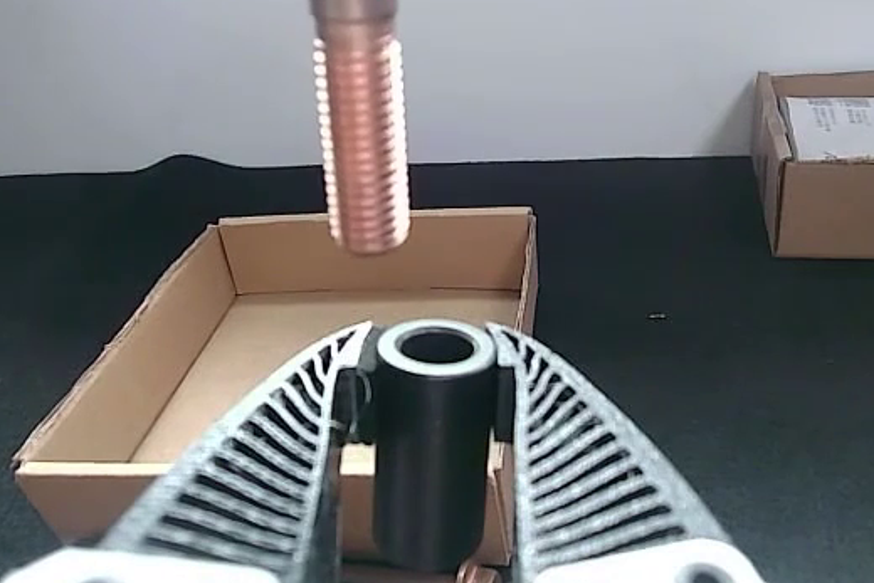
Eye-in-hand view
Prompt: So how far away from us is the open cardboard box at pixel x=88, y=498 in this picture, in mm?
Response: about 254 mm

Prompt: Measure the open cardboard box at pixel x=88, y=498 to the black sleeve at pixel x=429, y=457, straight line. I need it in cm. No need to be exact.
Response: about 19 cm

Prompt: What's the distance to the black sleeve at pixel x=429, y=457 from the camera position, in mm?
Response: about 118 mm

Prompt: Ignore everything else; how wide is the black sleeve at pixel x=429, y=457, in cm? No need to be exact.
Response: about 2 cm

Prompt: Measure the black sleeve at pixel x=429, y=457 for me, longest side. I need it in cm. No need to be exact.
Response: about 4 cm

